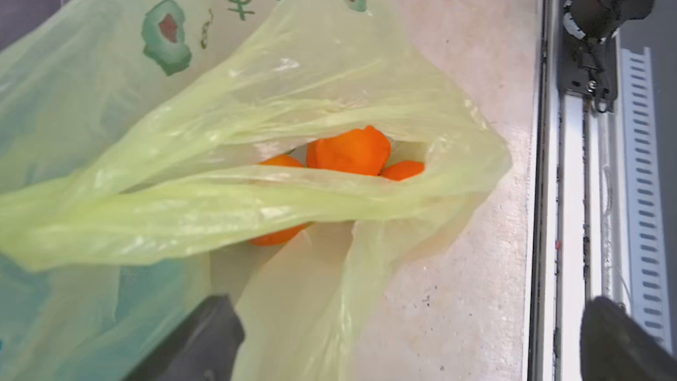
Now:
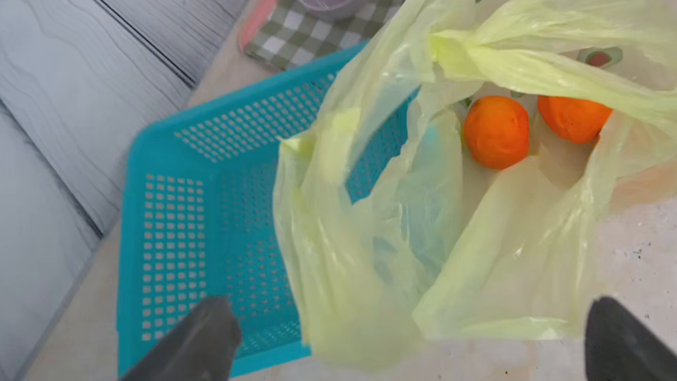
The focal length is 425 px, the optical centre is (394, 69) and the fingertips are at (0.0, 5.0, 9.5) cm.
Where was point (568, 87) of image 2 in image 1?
[278, 217]
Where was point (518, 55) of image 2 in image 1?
[193, 186]
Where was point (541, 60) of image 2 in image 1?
[235, 183]
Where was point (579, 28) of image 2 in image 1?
[294, 120]
